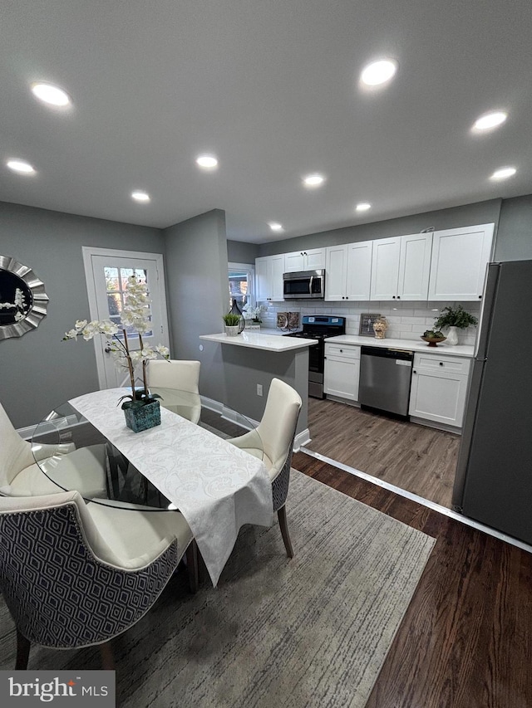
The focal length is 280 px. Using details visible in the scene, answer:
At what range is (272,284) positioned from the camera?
16.0ft

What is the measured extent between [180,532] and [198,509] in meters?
0.29

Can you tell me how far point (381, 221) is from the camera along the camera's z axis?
3.80m

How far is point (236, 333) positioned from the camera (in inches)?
123

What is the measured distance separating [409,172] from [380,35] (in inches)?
55.8

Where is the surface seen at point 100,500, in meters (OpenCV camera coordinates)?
(-0.75, 0.67, 1.27)

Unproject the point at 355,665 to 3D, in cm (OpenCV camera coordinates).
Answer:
(38, 133, 119)

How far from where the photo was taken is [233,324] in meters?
3.08

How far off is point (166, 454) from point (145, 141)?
1927mm

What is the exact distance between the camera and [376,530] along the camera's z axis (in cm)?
187

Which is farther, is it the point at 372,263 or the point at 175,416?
the point at 372,263

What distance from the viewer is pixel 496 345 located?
1710mm

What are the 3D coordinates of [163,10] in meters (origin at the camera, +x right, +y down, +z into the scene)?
(-0.36, -1.21, 0.98)

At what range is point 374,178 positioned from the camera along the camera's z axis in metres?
2.39

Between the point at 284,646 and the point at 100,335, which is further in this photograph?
the point at 100,335

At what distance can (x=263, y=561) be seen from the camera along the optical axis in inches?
65.2

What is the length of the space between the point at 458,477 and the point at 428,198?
2725 millimetres

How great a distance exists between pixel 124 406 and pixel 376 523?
1842mm

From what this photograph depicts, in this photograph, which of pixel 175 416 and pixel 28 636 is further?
pixel 175 416

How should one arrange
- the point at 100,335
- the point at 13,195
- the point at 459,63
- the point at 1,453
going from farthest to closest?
the point at 100,335 > the point at 13,195 > the point at 1,453 > the point at 459,63

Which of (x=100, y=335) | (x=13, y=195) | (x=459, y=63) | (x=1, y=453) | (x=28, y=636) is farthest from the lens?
(x=100, y=335)

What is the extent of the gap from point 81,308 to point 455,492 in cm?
423

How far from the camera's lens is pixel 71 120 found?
1.56m
